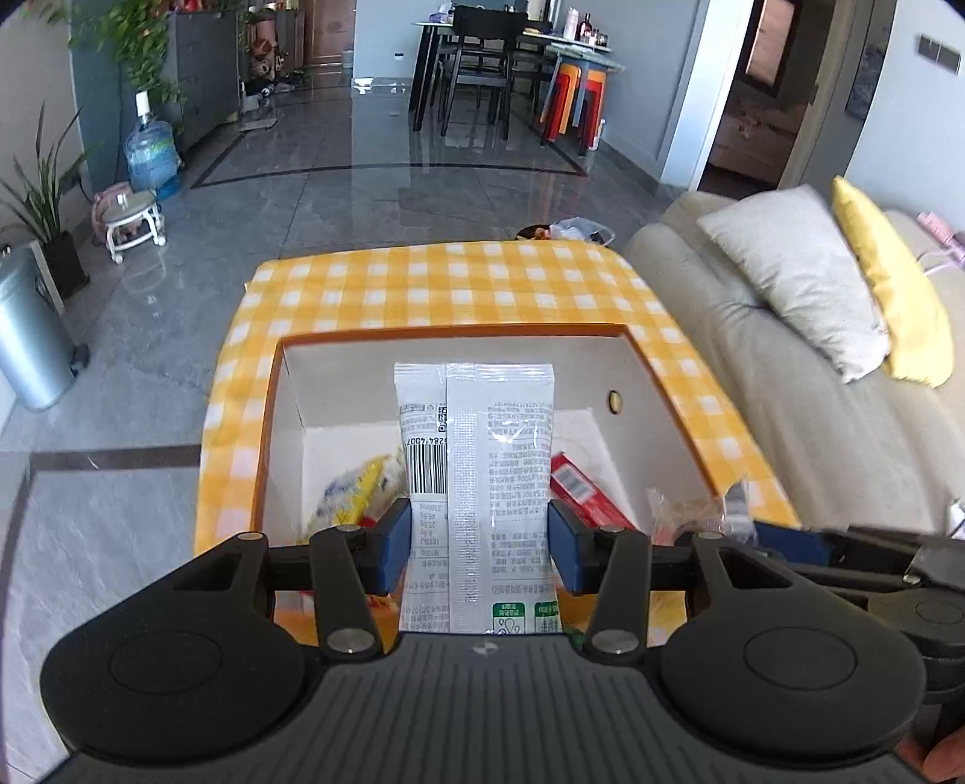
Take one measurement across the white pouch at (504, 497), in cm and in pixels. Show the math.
Real size: about 3.2 cm
Endpoints: (448, 499), (548, 497)
Size in pixels = sqrt((548 - 448)^2 + (499 - 497)^2) = 100 px
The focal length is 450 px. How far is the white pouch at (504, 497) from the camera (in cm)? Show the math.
Distance from the camera = focal length * real size / size in pixels = 450 * 3.2 / 100 = 14.4 cm
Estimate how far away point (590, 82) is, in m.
2.022
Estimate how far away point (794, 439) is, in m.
0.539
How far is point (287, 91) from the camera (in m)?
3.271
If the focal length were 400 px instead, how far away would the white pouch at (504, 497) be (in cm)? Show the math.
Distance from the camera = focal length * real size / size in pixels = 400 * 3.2 / 100 = 12.8 cm
